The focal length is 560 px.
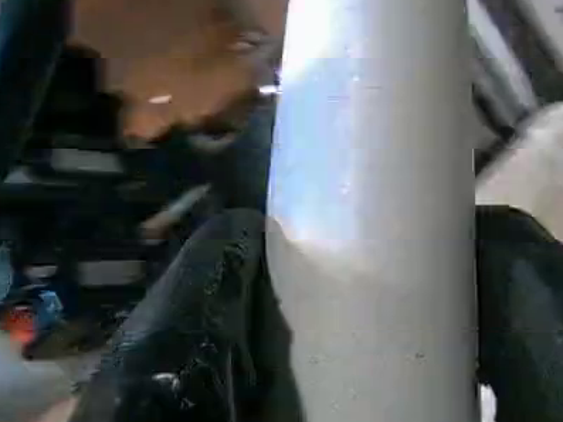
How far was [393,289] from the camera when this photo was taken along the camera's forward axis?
3.21 inches

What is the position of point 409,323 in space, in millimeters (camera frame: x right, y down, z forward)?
(19, 16, 81)

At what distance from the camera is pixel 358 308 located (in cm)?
8.1

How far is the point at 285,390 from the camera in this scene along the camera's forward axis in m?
0.082

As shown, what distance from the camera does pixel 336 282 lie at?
0.273 feet

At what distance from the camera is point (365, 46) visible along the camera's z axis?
95mm

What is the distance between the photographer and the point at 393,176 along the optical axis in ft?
0.285

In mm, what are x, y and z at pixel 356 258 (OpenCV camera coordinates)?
(11, 7, 83)

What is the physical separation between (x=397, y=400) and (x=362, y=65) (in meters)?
0.054

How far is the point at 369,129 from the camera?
3.54 inches

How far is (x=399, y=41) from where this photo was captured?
95 mm

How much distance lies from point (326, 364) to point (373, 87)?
4.5cm

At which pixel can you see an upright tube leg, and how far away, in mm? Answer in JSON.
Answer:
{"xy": [370, 138], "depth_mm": 89}

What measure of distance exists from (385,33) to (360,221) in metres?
0.035
